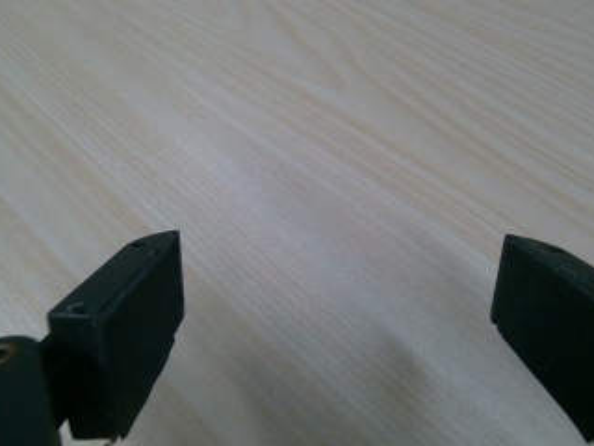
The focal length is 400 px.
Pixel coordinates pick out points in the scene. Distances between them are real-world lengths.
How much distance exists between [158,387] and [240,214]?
62mm

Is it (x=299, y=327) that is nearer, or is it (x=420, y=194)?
(x=299, y=327)

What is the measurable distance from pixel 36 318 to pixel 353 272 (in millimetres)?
101

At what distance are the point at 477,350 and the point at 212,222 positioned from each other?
0.322 feet

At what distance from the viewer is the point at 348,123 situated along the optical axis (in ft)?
0.560

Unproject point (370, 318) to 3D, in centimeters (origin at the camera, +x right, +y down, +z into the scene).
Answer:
(2.4, 3.1, 13.1)

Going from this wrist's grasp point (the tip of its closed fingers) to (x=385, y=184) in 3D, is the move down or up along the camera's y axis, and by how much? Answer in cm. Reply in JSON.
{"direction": "up", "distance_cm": 2.1}

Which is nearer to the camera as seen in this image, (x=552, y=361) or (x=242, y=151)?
(x=552, y=361)

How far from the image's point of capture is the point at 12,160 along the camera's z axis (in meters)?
0.149

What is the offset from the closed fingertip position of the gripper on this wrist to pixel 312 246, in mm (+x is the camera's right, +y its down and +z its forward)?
(-4, 2, 29)

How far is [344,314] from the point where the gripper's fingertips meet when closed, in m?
0.030

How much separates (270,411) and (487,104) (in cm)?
15.9

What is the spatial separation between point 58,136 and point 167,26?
0.076 m

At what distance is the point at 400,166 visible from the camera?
0.162m

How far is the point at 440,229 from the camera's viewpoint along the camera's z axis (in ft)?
0.490

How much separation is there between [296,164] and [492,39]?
13.4cm

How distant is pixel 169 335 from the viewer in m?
0.086

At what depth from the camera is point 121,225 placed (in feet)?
0.458

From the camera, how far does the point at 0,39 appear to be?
7.02 inches

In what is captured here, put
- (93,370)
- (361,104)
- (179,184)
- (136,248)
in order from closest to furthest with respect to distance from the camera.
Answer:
(93,370), (136,248), (179,184), (361,104)

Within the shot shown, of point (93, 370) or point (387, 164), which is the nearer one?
point (93, 370)

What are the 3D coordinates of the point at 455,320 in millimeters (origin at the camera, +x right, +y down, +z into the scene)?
(52, 32, 133)

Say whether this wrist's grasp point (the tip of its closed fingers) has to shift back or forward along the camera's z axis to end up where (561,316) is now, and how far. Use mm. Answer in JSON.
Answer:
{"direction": "back", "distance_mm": 38}

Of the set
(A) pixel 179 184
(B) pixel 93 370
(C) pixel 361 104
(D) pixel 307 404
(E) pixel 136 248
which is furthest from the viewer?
(C) pixel 361 104

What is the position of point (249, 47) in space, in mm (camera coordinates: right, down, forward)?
(-22, -82, 189)

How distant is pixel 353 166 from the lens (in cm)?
16.0

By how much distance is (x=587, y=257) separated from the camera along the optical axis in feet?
0.487
